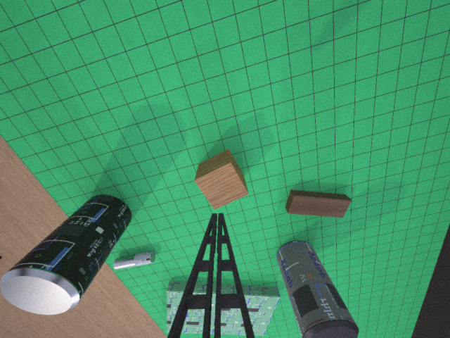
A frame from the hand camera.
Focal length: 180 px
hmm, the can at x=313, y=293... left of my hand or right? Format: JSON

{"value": "right"}

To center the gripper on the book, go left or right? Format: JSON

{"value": "right"}

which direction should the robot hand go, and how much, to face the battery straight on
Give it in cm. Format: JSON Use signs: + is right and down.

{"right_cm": -14.4, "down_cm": 17.6}

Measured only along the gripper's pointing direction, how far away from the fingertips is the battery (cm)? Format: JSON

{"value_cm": 9.1}

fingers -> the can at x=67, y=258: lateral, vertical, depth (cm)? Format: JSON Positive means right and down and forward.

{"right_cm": -14.4, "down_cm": 5.9, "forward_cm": 0.7}

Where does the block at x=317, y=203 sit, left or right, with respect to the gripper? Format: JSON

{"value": "right"}

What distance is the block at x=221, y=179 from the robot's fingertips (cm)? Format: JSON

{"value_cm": 6.9}

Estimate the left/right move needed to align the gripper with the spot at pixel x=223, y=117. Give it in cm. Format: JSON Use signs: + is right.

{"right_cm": 0.4}

